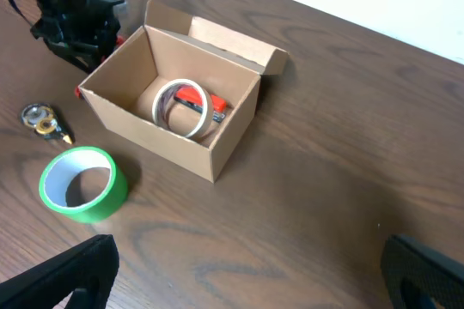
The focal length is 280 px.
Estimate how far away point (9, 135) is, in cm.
41.4
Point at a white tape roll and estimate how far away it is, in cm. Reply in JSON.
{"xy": [165, 94], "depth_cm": 42.1}
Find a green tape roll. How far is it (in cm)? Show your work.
Location: (79, 159)
Edge pixels: (59, 155), (104, 217)
Size in pixels = √((104 - 59)² + (217 - 155)²) = 77 px
Physical size ≈ 9.8 cm
Depth = focal length · physical size / size in pixels = 280 · 9.8 / 77 = 35.6 cm
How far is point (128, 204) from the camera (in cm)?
37.8
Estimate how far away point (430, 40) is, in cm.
55.4
